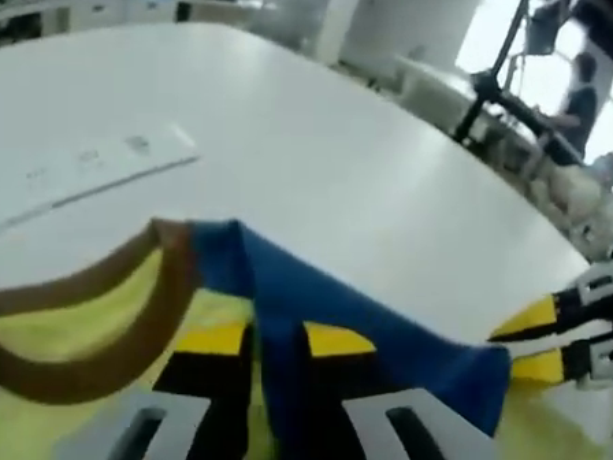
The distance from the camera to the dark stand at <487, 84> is 63.4 centimetres.
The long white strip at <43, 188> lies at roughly 12.9 centimetres from the camera.
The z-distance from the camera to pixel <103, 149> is 17.2 centimetres.
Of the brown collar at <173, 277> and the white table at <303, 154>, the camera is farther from the white table.
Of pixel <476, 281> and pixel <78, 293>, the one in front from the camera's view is pixel <78, 293>.
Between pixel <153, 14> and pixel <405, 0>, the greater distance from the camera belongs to pixel <405, 0>.
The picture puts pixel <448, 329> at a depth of 16.8 centimetres.
